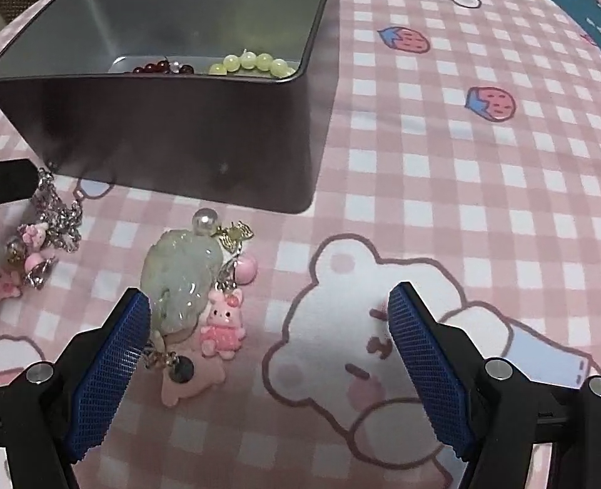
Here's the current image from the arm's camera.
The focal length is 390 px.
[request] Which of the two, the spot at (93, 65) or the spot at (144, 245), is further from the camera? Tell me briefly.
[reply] The spot at (93, 65) is the more distant one.
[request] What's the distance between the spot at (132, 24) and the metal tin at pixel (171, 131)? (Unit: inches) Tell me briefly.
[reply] roughly 4.8in
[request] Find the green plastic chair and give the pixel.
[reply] I don't see any green plastic chair in this image.
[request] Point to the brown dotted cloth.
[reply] I can't spot any brown dotted cloth.
